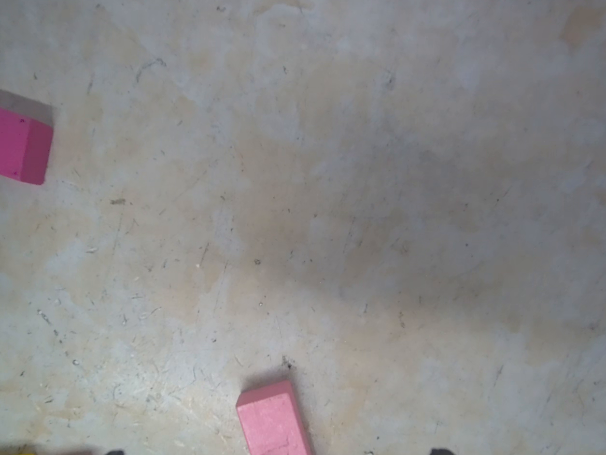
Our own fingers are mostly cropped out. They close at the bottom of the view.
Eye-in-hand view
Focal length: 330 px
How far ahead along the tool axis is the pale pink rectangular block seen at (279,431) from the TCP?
4.7 cm more.

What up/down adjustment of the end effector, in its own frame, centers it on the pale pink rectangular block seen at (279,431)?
It's 5.1 cm down in the gripper's frame.

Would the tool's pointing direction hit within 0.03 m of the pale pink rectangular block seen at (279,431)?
No.

